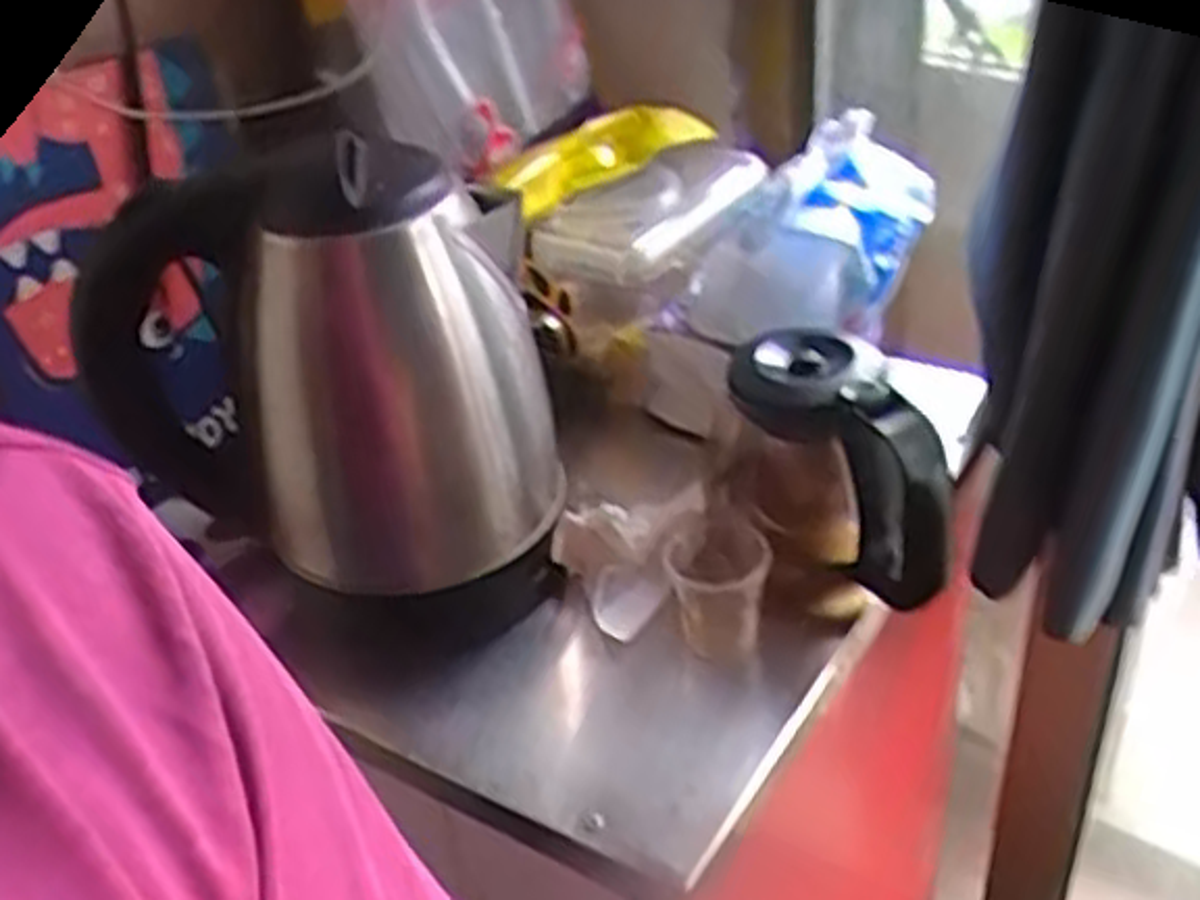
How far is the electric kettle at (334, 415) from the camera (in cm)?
59.3
